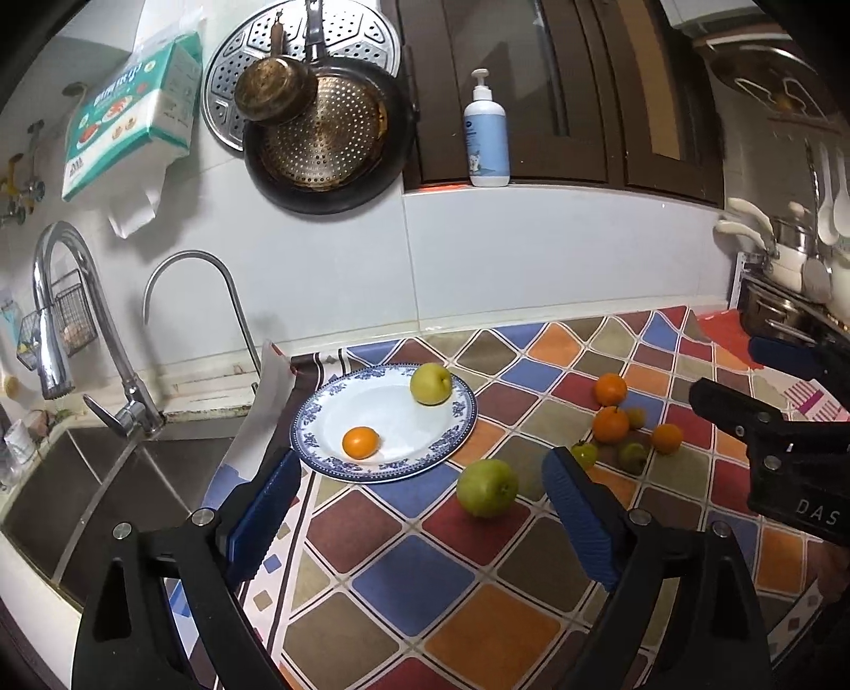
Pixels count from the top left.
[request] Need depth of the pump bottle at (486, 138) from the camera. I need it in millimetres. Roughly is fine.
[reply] 372 millimeters.
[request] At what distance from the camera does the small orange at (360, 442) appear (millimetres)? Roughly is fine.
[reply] 315 millimeters.
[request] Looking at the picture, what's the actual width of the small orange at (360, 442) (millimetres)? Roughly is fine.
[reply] 40 millimeters.
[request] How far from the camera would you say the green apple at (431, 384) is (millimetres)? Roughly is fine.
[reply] 378 millimeters.
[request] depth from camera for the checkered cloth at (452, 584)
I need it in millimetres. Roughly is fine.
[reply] 199 millimeters.
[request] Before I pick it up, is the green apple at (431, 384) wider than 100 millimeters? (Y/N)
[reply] N.
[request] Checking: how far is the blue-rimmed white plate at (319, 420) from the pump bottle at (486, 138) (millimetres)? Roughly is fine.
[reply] 440 millimeters.
